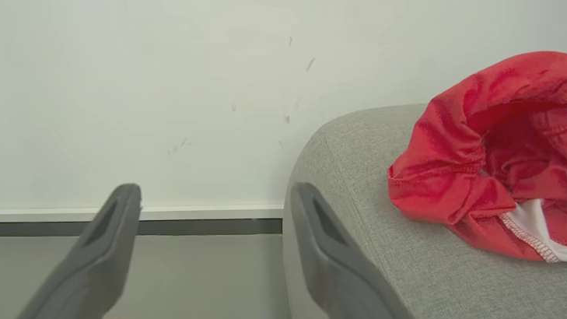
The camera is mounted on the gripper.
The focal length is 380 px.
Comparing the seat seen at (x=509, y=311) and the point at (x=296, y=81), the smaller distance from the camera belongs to the seat seen at (x=509, y=311).
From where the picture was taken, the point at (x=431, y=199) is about 293 millimeters away.
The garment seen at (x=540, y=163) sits 288 millimeters from the camera.
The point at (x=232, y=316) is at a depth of 597 millimeters.
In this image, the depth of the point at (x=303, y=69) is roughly 604 millimeters.
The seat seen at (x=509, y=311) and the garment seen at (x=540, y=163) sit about 111 millimeters from each other.
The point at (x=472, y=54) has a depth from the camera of 618 millimeters.
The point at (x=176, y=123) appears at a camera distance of 625 millimeters.
